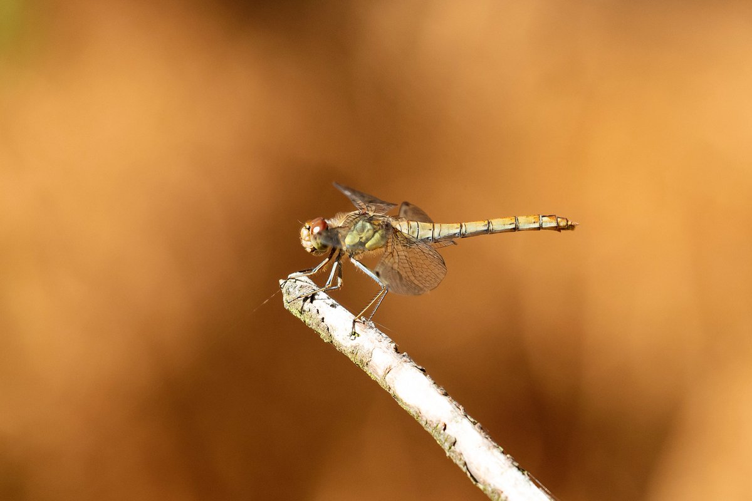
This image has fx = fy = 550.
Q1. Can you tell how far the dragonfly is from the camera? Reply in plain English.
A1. 0.078 metres, roughly.

